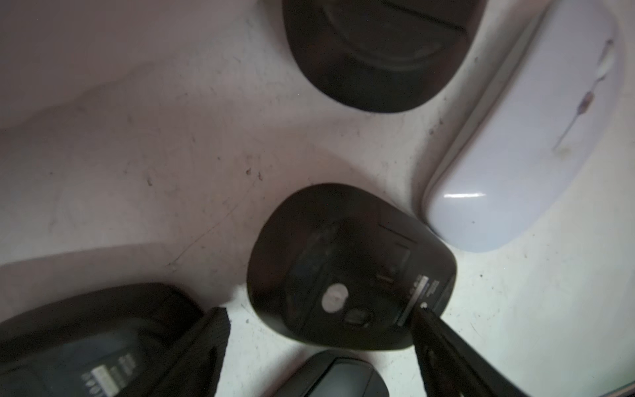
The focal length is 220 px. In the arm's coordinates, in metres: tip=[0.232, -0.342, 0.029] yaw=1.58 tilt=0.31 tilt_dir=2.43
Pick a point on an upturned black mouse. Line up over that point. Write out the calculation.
Upturned black mouse: pixel (346, 268)
Spot straight below the gripper: (318, 320)
Gap right in the image ≈ 0.007 m
Gap up in the image ≈ 0.030 m
Image right, in the arm's axes = (cos(yaw), sin(yaw)) = (cos(1.58), sin(1.58)) = (-0.009, 1.000)
Image up, in the arm's axes = (-sin(yaw), cos(yaw)) = (-1.000, -0.009)
Move = gap right × image right + gap up × image up = 0.007 × (-0.009, 1.000) + 0.030 × (-1.000, -0.009) = (-0.030, 0.007) m
New position = tip + move = (0.232, -0.342) + (-0.030, 0.007) = (0.202, -0.335) m
Distance to move = √((-0.030)² + 0.007²) = 0.031 m
Lined up already (within 0.02 m)? 0.031 ≥ 0.02, so no
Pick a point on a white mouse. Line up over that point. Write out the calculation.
White mouse: pixel (536, 131)
Spot straight below the gripper: (318, 320)
Gap right in the image ≈ 0.089 m
Gap up in the image ≈ 0.074 m
Image right, in the arm's axes = (cos(yaw), sin(yaw)) = (cos(1.58), sin(1.58)) = (-0.009, 1.000)
Image up, in the arm's axes = (-sin(yaw), cos(yaw)) = (-1.000, -0.009)
Move = gap right × image right + gap up × image up = 0.089 × (-0.009, 1.000) + 0.074 × (-1.000, -0.009) = (-0.075, 0.088) m
New position = tip + move = (0.232, -0.342) + (-0.075, 0.088) = (0.157, -0.254) m
Distance to move = √((-0.075)² + 0.088²) = 0.116 m
Lined up already (within 0.02 m)? 0.116 ≥ 0.02, so no
